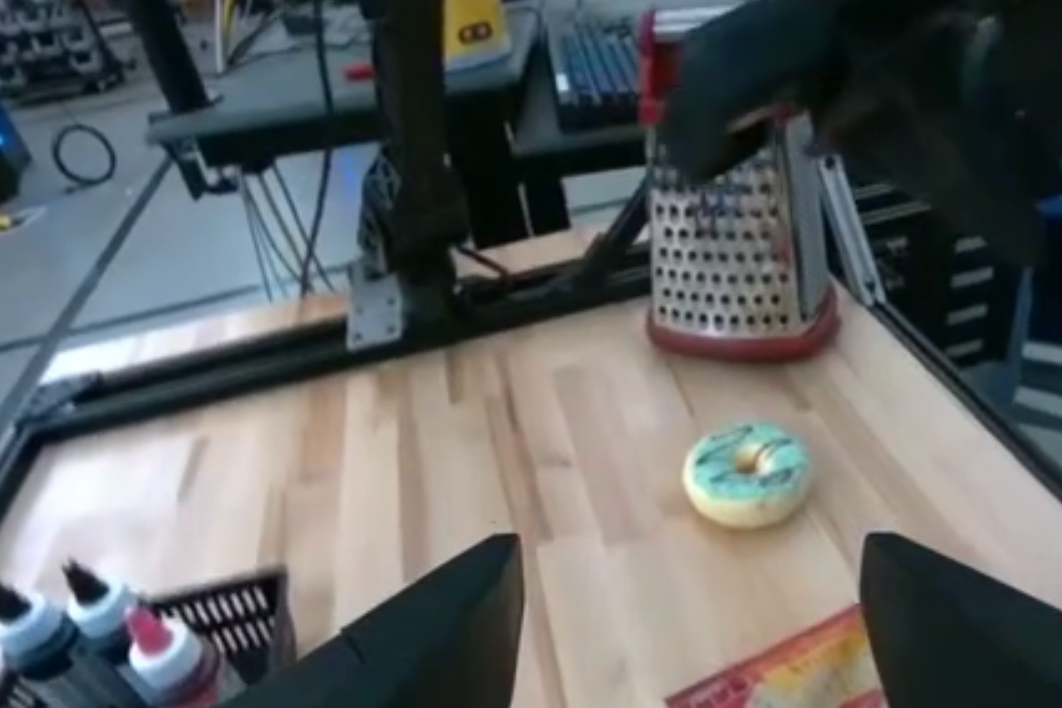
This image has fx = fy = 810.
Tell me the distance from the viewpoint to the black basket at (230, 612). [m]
Roughly 0.470 meters from the viewpoint.
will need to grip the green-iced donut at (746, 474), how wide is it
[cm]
That'd be about 7.9 centimeters.
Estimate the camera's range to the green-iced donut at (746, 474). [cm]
Close to 51.3 centimeters.
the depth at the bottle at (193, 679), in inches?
The camera is 14.9 inches from the bottle at (193, 679).
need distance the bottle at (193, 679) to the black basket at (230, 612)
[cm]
Estimated: 9.5 centimeters.
